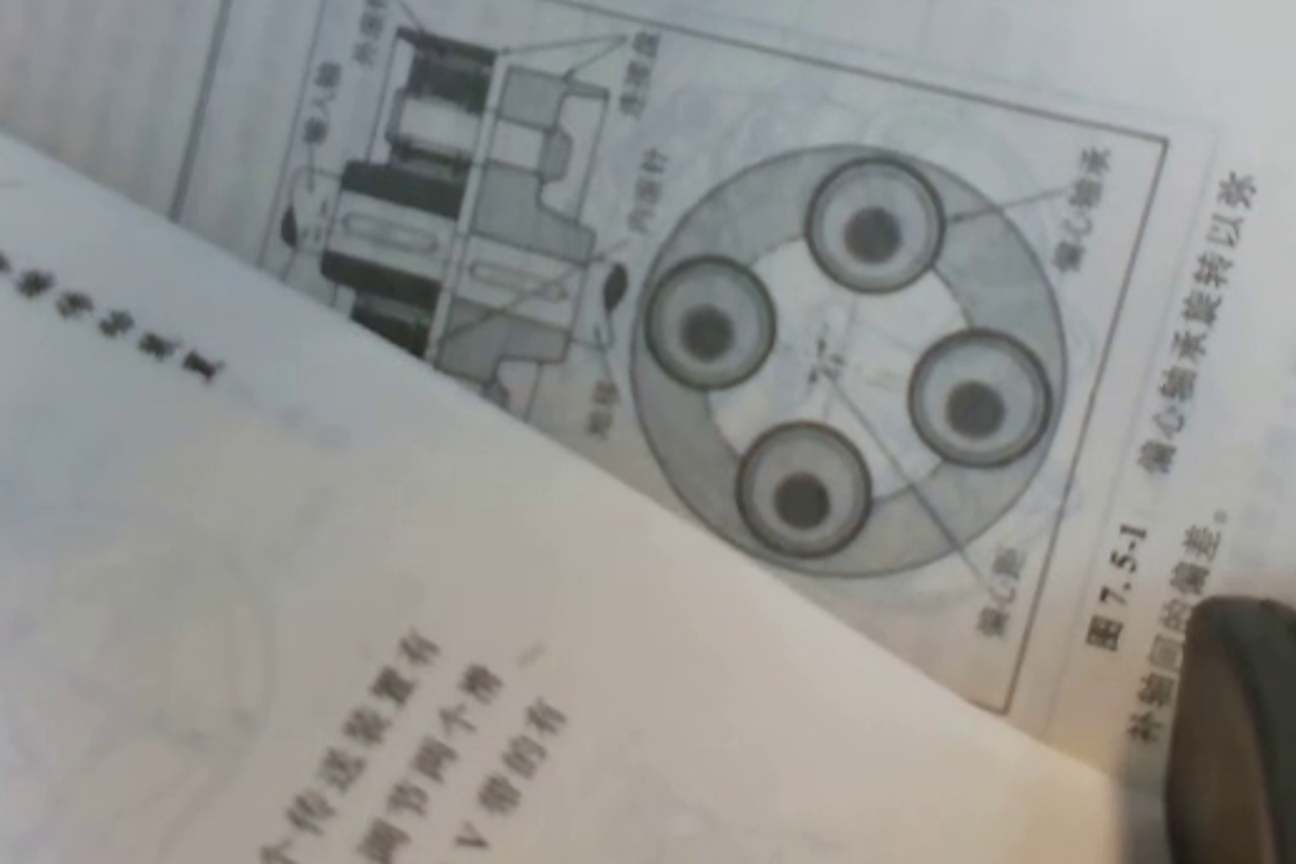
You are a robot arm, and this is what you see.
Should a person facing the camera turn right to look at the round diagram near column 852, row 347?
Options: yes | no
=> no
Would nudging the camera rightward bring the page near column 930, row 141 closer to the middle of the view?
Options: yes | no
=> yes
